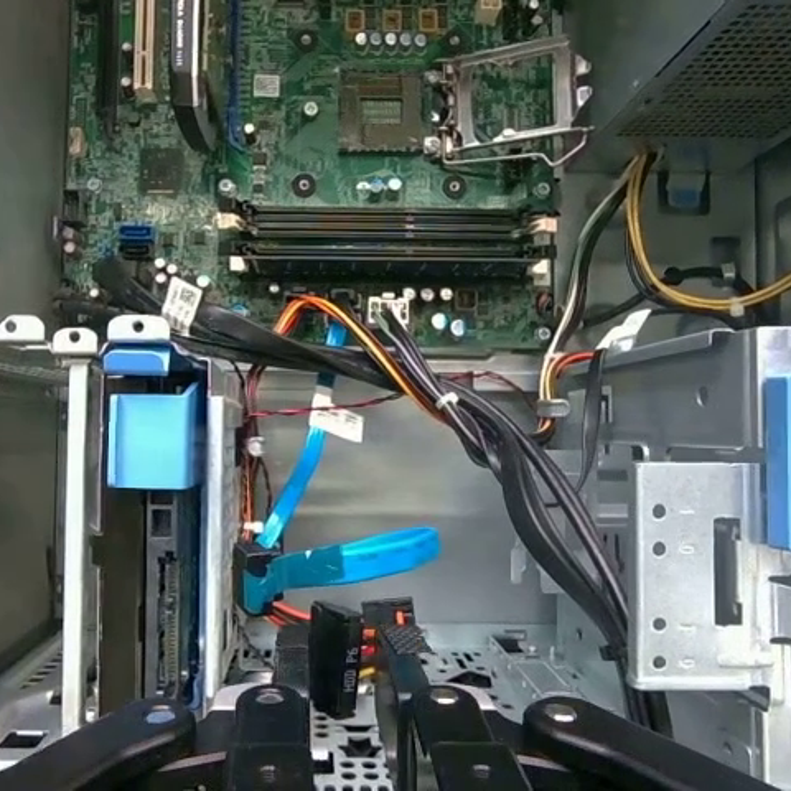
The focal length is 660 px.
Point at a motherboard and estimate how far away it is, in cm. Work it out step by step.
Position in the image: (267, 149)
Endpoints: (67, 150), (554, 179)
Span in the image = √((554 - 67)² + (179 - 150)²) = 488 px
Physical span ≈ 24.2 cm
Depth = focal length · physical span / span in the image = 660 · 24.2 / 488 = 32.7 cm
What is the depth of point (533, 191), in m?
0.323
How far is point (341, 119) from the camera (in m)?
0.325
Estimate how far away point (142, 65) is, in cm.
31.5
